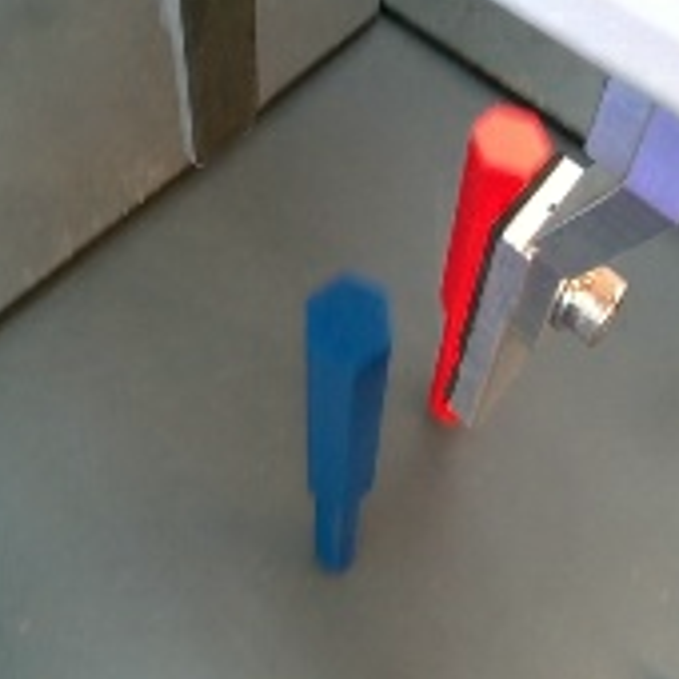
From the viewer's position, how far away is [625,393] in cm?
26.7

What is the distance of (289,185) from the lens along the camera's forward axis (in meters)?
0.320

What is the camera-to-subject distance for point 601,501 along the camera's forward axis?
24.3cm

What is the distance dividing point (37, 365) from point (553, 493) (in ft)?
0.706

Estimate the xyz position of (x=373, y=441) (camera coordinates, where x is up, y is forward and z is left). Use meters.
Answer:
(-0.021, 0.173, -0.009)

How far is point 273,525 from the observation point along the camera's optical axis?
0.760ft

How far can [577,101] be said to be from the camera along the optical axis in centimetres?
33.5

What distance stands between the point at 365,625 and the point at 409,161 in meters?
0.187

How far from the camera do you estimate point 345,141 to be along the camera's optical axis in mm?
339

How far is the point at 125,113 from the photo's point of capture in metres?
0.296

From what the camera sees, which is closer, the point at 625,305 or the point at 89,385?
the point at 89,385

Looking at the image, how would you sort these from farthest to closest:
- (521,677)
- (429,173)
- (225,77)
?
1. (429,173)
2. (521,677)
3. (225,77)

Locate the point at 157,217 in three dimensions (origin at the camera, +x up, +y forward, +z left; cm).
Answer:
(4.5, 30.6, 9.0)

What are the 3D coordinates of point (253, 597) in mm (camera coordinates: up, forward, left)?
(-69, 218, 31)

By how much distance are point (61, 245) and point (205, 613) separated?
147mm

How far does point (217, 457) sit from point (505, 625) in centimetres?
11.6

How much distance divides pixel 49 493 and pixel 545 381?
0.203 m

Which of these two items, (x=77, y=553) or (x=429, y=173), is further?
(x=429, y=173)

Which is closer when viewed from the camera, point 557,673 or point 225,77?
point 225,77

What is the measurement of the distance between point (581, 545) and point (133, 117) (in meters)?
0.241

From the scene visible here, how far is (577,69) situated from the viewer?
1.096 ft

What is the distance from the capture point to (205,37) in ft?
0.389

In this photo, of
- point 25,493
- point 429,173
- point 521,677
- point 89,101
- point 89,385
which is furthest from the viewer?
point 429,173
